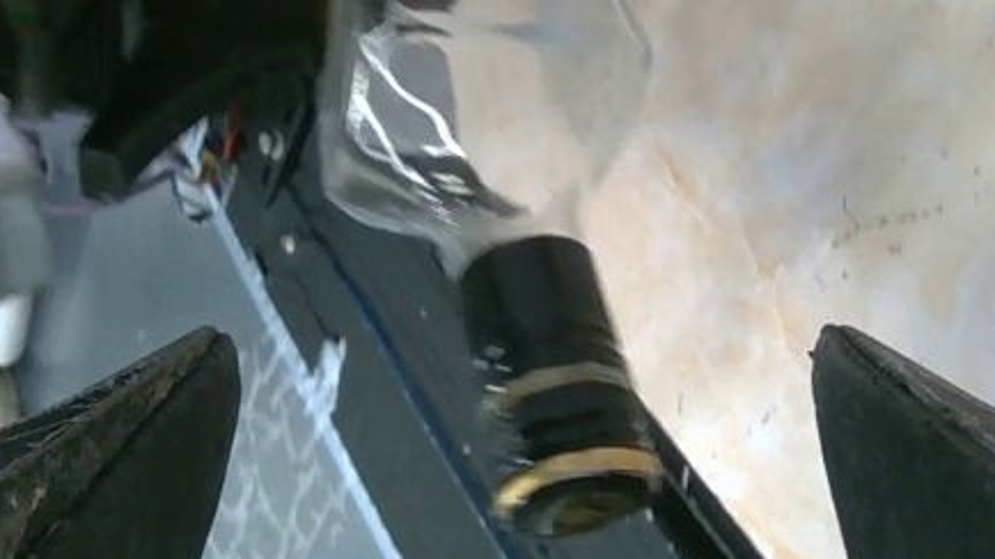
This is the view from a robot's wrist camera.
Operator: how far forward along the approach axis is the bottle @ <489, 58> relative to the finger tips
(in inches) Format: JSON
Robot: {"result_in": 2.8}
